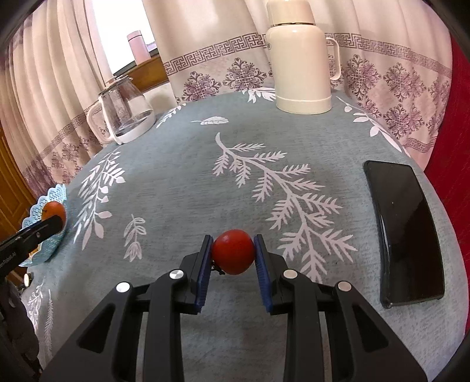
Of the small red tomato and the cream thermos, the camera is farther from the cream thermos.
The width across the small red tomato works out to 28 mm.
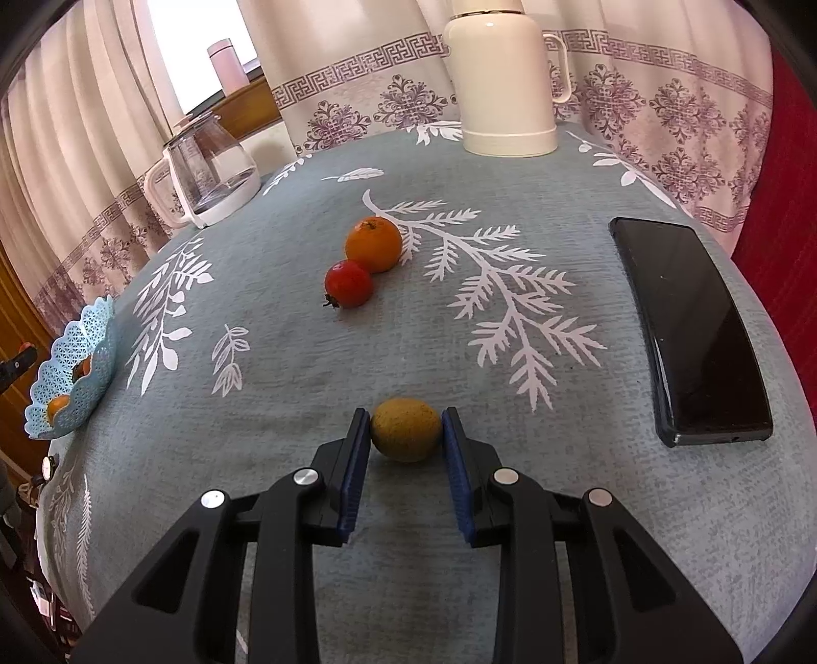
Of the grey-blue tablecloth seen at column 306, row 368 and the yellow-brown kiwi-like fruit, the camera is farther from the grey-blue tablecloth.
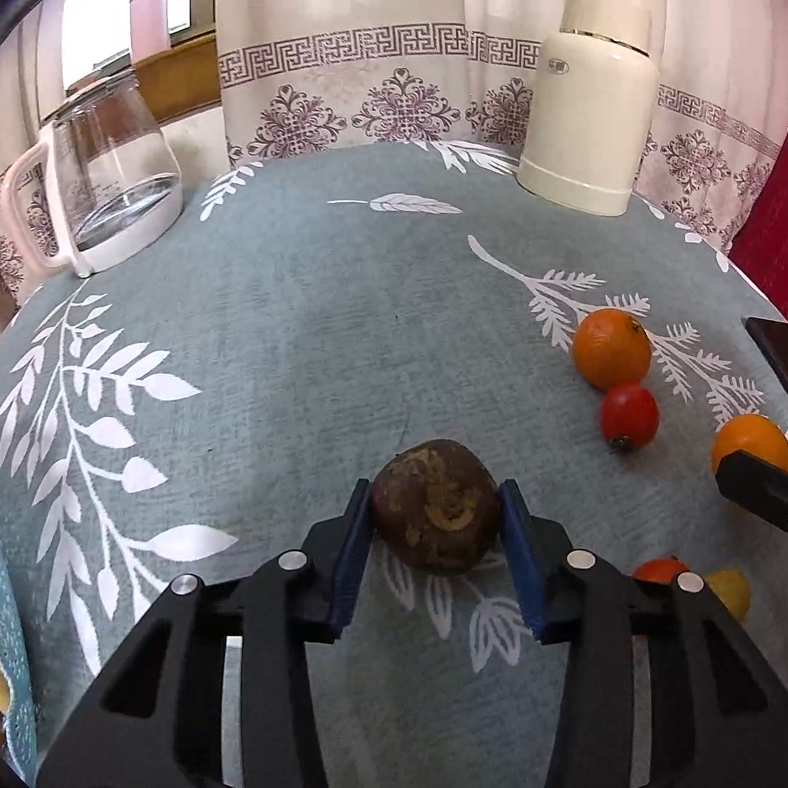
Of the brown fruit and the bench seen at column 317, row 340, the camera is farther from the bench.
